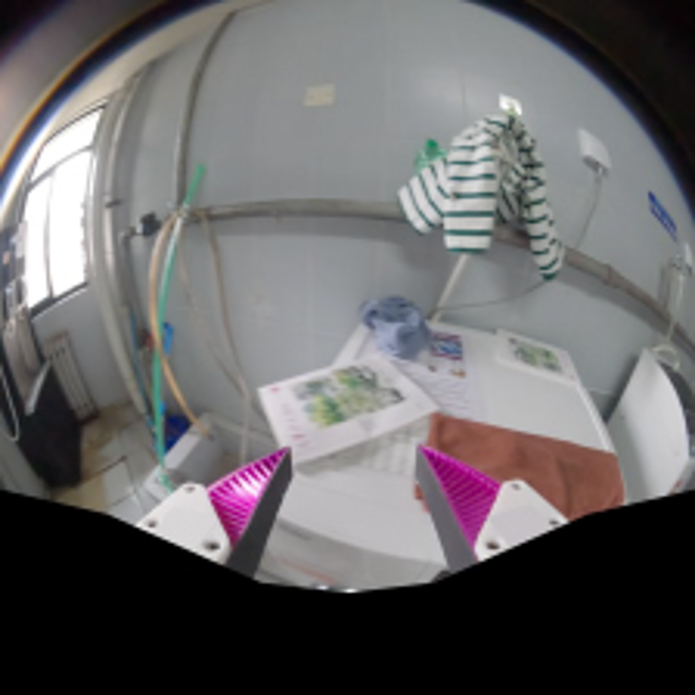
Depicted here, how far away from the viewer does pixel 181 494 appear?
0.256ft

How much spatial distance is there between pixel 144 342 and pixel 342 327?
124.4 centimetres

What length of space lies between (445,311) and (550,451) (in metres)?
0.486

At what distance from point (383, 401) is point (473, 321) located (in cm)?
43.6

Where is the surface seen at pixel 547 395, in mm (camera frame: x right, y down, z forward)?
(413, 101, 442)

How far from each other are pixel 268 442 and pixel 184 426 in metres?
0.557

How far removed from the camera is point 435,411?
40.1cm

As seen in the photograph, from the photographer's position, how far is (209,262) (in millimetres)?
885

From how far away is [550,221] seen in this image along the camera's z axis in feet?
1.325

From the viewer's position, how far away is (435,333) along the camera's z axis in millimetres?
647

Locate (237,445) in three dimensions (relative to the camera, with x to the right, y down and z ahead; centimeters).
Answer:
(-61.3, 54.5, 134.7)

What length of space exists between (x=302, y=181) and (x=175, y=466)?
4.243ft

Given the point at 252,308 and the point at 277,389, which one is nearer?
the point at 277,389

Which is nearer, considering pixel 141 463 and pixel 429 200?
pixel 429 200

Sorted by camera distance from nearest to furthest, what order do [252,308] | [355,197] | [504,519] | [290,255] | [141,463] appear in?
[504,519]
[355,197]
[290,255]
[252,308]
[141,463]

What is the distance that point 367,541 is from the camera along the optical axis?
0.226 meters

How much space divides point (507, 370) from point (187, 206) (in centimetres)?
100.6

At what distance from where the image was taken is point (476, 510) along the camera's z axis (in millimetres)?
79

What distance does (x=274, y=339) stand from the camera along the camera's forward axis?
0.953 metres

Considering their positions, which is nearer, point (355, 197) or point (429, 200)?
point (429, 200)

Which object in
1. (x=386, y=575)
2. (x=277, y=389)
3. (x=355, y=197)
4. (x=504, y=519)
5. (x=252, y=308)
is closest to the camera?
(x=504, y=519)

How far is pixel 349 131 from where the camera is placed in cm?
56.2

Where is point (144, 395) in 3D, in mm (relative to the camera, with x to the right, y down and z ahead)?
(-1401, 336, 1449)
